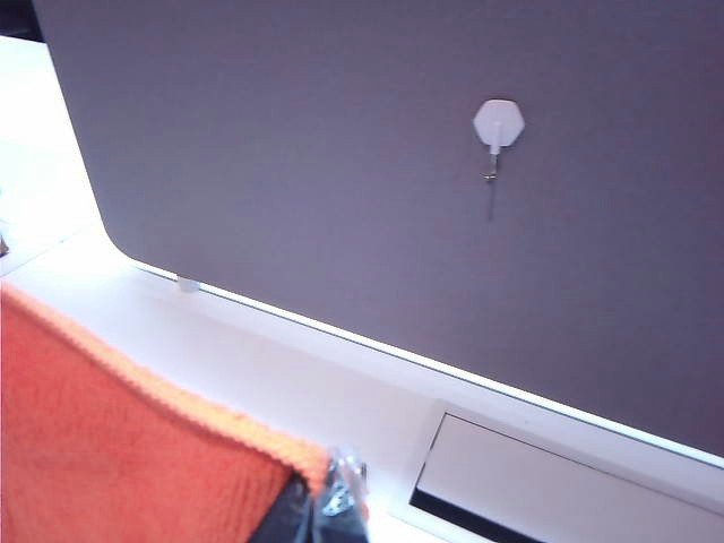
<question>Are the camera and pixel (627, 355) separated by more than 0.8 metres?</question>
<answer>No</answer>
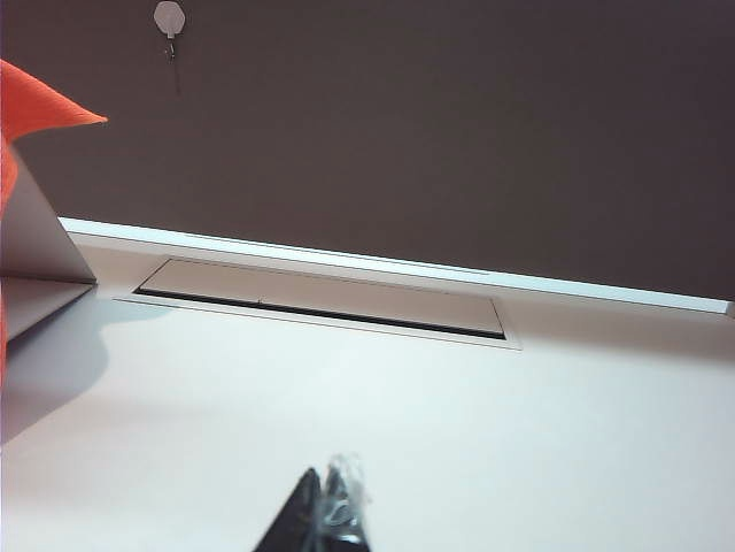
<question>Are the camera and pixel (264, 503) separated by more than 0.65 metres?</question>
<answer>No</answer>
